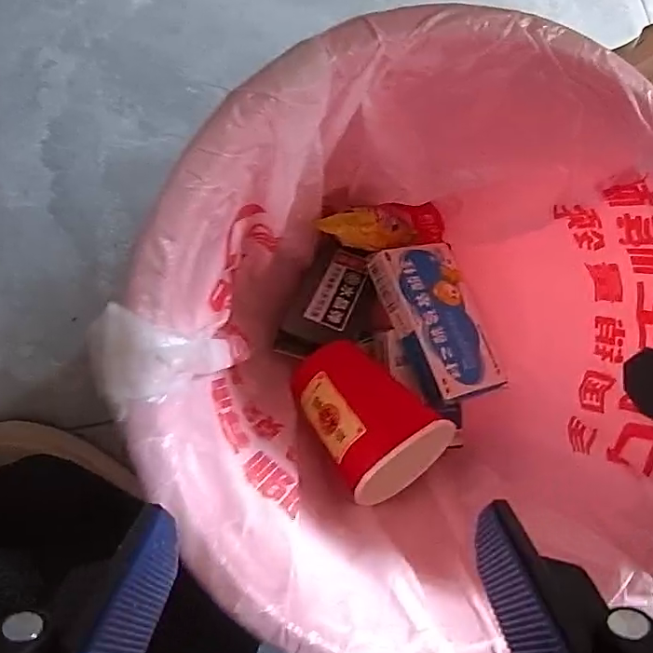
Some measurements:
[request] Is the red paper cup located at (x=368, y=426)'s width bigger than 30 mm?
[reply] yes
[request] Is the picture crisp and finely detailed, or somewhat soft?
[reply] Somewhat soft
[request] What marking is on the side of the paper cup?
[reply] It has a yellow rectangular label with a reddish design in the middle.
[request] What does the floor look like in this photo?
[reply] It is a pale grey-blue tiled floor.
